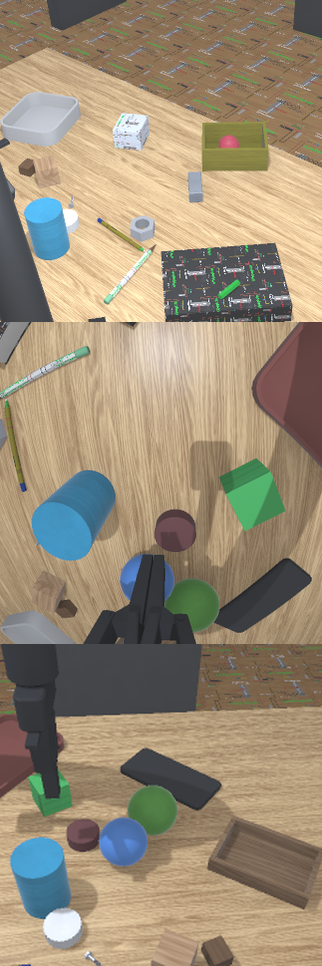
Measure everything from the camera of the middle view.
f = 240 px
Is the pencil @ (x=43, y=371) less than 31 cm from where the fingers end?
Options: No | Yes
Yes
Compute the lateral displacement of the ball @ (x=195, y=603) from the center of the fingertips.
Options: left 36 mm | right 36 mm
right 36 mm
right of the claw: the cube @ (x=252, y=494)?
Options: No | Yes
Yes
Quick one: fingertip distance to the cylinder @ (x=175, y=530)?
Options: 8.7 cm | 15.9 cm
8.7 cm
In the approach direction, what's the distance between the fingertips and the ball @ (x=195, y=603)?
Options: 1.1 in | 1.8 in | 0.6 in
1.8 in
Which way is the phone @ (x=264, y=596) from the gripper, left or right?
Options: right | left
right
